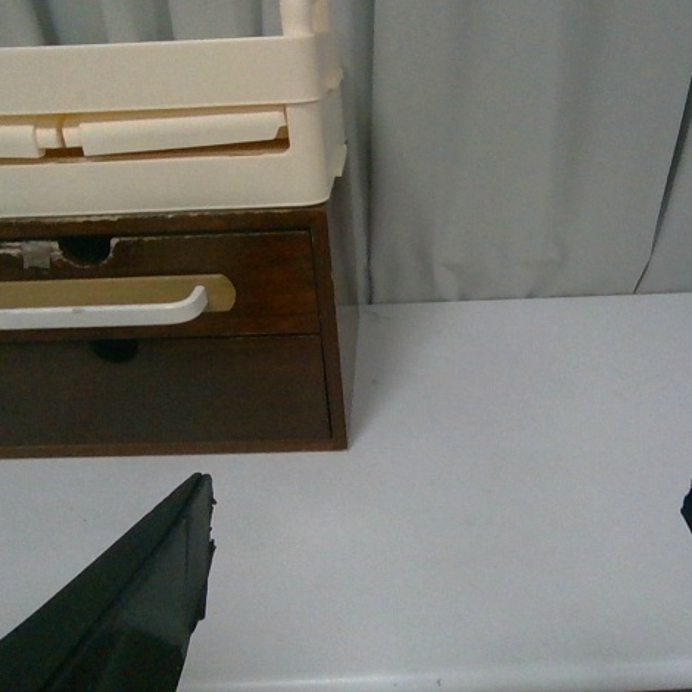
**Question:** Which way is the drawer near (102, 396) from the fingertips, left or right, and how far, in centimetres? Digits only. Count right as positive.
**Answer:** -23.3

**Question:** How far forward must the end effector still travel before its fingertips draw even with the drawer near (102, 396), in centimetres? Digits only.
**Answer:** 31.2

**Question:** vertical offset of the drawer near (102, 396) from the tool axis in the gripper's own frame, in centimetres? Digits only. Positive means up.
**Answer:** -20.3

